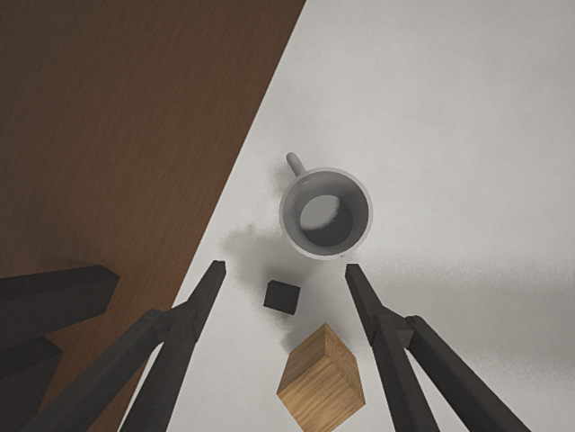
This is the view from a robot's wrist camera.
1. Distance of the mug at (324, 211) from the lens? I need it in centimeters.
25.8 cm
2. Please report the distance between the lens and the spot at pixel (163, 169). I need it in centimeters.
139.8 cm
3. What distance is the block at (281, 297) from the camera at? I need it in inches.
9.6 in
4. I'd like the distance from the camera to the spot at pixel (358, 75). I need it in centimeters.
26.8 cm
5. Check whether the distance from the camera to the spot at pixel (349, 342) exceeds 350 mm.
No
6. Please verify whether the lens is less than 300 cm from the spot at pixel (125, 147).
Yes
